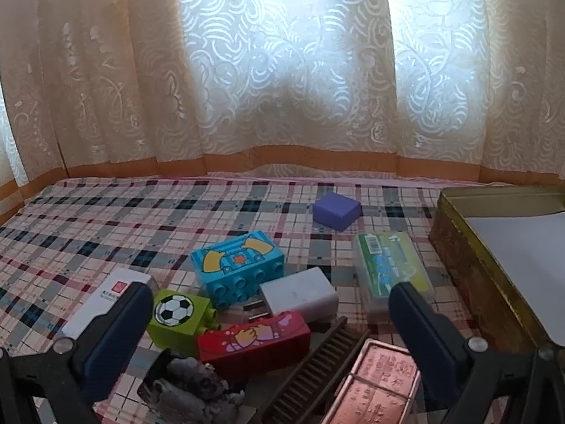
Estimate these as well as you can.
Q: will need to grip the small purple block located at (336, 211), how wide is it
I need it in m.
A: It's about 0.046 m across.
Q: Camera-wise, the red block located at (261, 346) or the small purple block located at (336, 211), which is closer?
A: The closer one is the red block.
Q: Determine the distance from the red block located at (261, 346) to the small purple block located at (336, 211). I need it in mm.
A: Roughly 171 mm.
